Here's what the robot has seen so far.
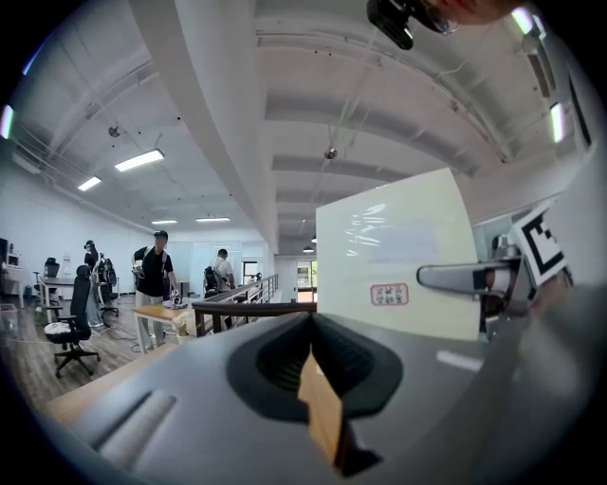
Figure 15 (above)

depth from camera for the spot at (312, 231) 21.2 feet
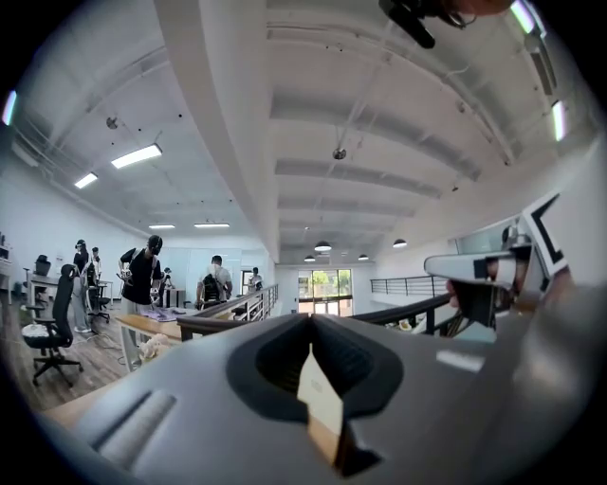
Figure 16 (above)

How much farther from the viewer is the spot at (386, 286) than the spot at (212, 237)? 3.8 feet
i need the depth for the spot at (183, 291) 14.2 feet
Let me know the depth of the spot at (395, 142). 7.0 feet
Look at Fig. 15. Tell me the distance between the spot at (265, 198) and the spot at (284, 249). 12.1 feet
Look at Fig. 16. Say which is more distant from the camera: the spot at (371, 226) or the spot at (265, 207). the spot at (371, 226)
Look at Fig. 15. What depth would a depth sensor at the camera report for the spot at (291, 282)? 21.1 feet
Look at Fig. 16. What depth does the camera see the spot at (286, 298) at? 20.7 feet
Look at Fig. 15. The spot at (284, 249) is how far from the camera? 21.0 feet
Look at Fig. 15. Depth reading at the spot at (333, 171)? 10.9 feet
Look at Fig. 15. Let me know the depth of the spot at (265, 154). 7.6 feet
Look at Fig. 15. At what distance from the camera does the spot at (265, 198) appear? 9.6 feet
